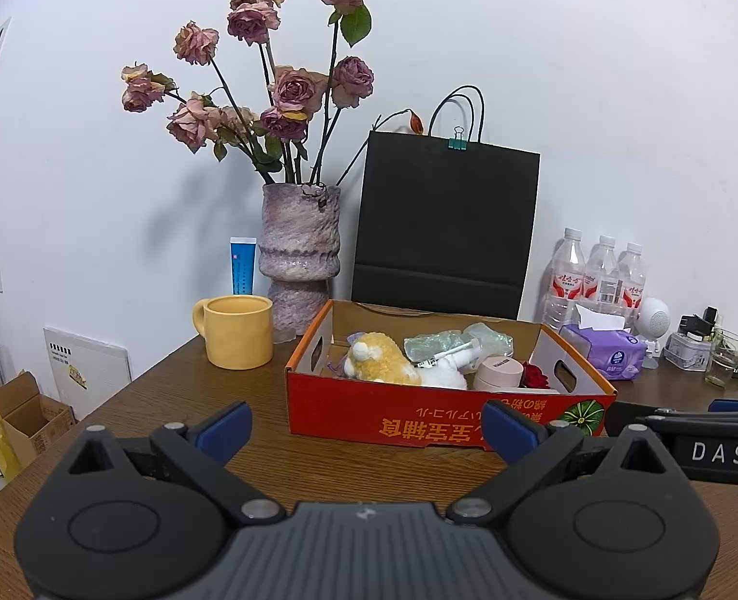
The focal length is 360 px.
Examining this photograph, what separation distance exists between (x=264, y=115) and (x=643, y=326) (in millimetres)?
738

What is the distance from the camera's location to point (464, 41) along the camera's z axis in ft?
1.715

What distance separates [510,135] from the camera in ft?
1.837

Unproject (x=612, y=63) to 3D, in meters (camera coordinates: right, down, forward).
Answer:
(0.489, -0.483, 0.482)

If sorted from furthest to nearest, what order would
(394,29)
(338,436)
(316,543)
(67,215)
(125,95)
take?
(67,215)
(394,29)
(125,95)
(338,436)
(316,543)

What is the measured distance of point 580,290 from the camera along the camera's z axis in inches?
21.87

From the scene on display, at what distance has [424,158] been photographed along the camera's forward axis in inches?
19.05

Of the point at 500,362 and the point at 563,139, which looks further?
the point at 563,139

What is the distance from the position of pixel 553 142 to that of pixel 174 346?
35.24 inches

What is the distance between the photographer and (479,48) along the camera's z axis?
1.714 ft

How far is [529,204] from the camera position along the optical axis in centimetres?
47.2

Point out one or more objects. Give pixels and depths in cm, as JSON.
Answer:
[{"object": "wall", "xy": [588, 84], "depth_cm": 50.7}, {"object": "flowers", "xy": [285, 124], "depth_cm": 41.1}]

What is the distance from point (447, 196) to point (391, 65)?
0.960 feet

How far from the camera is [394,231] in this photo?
1.675 ft

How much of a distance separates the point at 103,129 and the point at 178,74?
0.837 ft

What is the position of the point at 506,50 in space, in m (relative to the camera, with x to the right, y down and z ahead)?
(0.253, -0.465, 0.516)

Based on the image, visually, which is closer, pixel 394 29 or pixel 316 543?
pixel 316 543

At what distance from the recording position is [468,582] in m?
0.039
